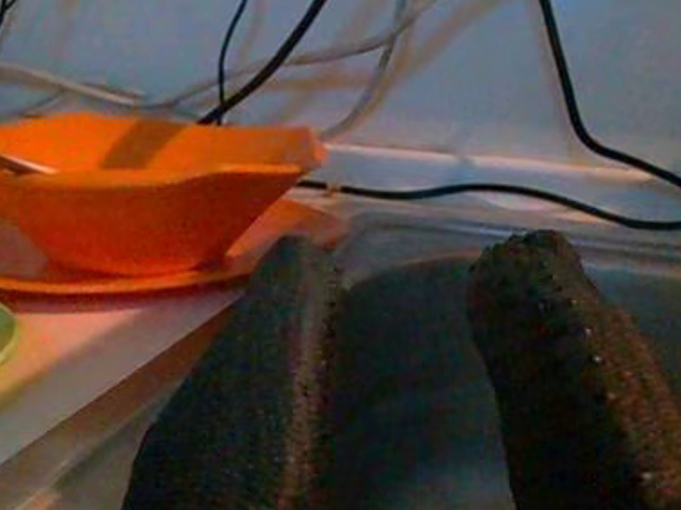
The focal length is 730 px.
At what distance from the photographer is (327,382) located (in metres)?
0.075

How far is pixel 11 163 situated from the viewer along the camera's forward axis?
27.6 centimetres

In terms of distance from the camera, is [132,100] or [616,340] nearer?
[616,340]

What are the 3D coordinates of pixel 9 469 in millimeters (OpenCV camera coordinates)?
(-84, 54, 190)

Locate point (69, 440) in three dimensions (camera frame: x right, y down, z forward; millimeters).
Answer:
(-75, 51, 206)

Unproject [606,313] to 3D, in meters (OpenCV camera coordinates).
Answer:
(0.028, 0.006, 0.077)

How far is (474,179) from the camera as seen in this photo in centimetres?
50.9

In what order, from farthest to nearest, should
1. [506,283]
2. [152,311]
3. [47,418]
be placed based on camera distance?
1. [152,311]
2. [47,418]
3. [506,283]

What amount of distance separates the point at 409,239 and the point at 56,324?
215 millimetres

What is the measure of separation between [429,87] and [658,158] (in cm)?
16.3

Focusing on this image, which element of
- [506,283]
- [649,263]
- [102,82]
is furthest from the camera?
[102,82]

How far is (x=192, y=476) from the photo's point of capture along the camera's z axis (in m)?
0.063

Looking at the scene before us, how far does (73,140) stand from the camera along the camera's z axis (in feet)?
1.366

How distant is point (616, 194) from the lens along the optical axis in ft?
1.566

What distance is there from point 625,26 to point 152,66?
349 millimetres

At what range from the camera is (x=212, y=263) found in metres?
0.341

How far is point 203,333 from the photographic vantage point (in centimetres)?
28.8

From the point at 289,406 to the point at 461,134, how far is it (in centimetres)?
46.7

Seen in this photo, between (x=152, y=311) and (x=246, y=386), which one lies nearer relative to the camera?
(x=246, y=386)

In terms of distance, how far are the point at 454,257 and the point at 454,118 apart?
0.140 meters

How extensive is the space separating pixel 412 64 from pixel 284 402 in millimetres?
470

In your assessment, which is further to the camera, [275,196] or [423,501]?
[423,501]

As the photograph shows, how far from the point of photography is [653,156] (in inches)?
18.65
